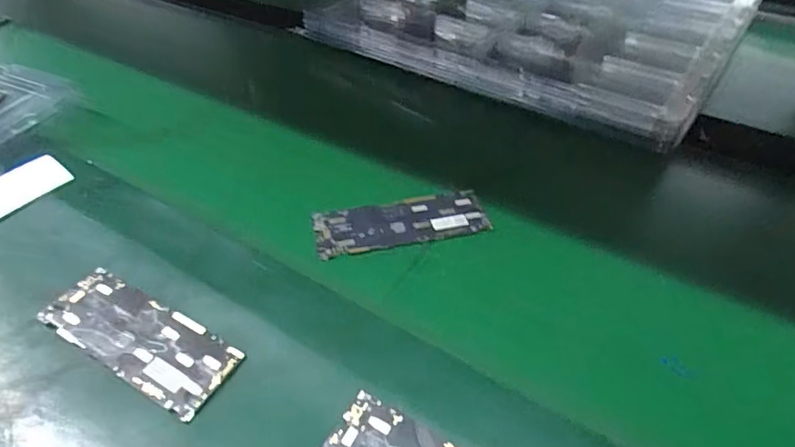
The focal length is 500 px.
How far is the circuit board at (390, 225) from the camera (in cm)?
36.1
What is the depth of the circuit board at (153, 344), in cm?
28.4
